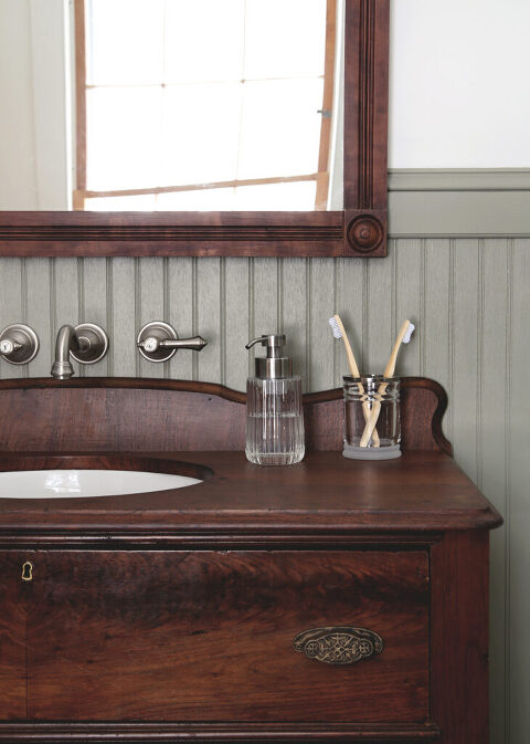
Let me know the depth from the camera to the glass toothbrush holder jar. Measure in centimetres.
150
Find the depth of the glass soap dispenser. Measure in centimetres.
147
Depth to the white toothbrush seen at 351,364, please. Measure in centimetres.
154
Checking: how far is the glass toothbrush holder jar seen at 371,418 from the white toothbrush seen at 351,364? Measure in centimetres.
9
